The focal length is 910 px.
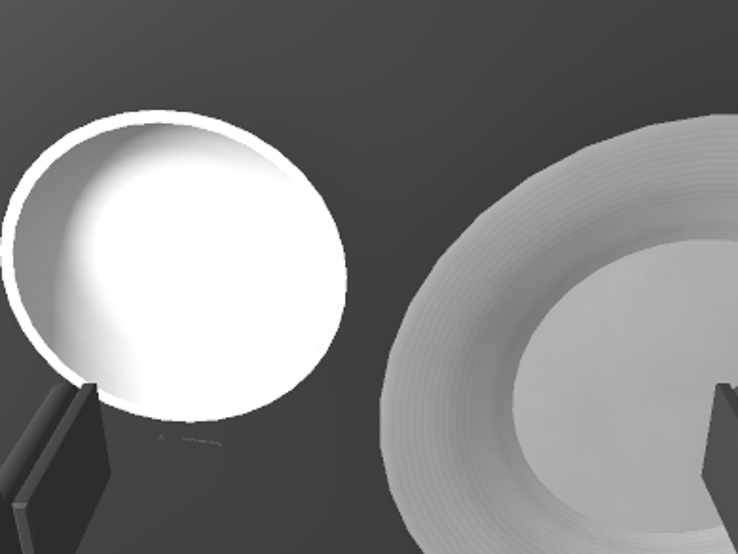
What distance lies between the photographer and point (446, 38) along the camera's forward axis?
217mm

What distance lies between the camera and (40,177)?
21.8 cm

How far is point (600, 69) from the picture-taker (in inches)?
8.64

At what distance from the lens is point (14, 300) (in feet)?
0.761

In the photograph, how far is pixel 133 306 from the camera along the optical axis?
0.247m

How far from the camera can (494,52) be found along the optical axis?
0.717ft

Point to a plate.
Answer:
(630,348)

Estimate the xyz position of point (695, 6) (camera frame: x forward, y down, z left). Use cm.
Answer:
(21.2, -6.5, -7.8)

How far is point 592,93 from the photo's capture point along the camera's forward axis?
0.729 feet

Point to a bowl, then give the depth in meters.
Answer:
(173, 266), 0.241 meters

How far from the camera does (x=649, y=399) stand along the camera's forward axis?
0.839 feet
